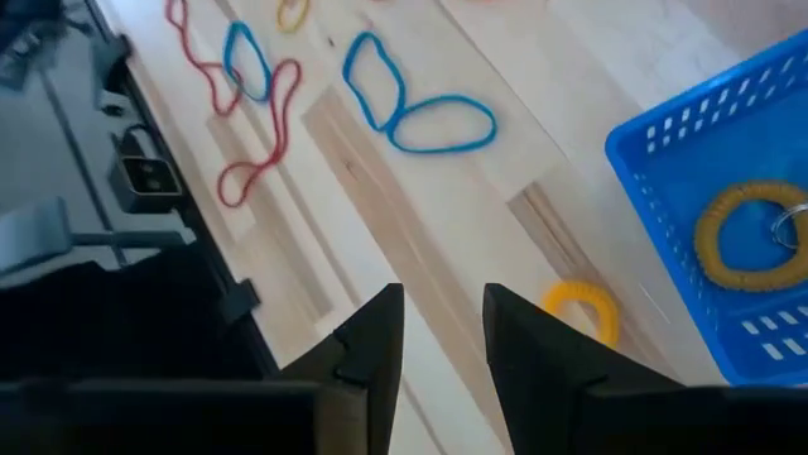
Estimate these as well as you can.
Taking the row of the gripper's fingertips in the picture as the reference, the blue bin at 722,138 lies above it.
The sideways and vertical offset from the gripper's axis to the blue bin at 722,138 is 14 centimetres right and 3 centimetres up.
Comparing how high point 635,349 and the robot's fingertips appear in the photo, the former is lower.
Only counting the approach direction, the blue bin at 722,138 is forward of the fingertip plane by 10 centimetres.
